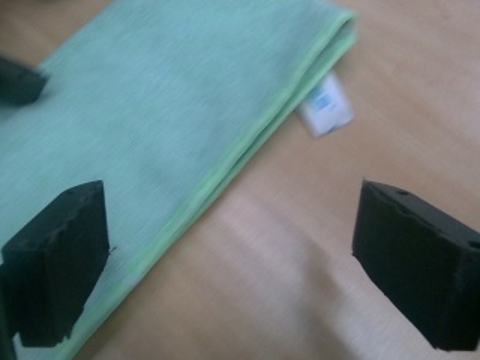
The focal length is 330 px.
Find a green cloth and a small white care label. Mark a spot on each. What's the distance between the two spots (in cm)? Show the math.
Green cloth: at (183, 75), depth ≈ 15.8 cm
Small white care label: at (324, 110), depth ≈ 15.3 cm
Gap in the image plane ≈ 6.9 cm
Depth gap = 15.8 − 15.3 = 0.5 cm
Straight-line distance = √(gap in the image plane² + depth gap²) = √(6.9² + 0.5²) = 6.9 cm
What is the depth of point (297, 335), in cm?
11.3
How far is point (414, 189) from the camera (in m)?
0.13
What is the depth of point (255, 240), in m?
0.13
